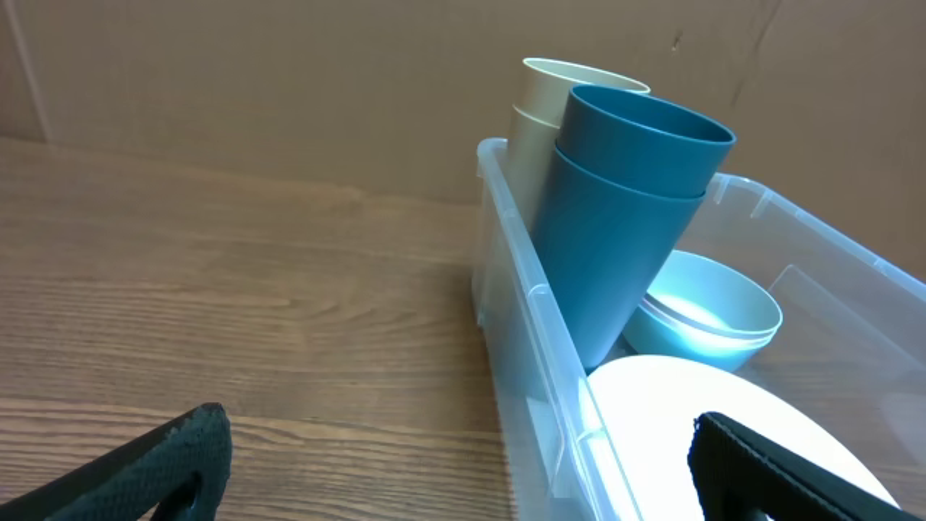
Side of the container located at (841, 363) with respect to the end effector: left or right?
A: right
B: left
A: right
Going 11 cm along the direction the fingers point: short of the container located at (841, 363) still?
A: Yes
B: No
A: Yes
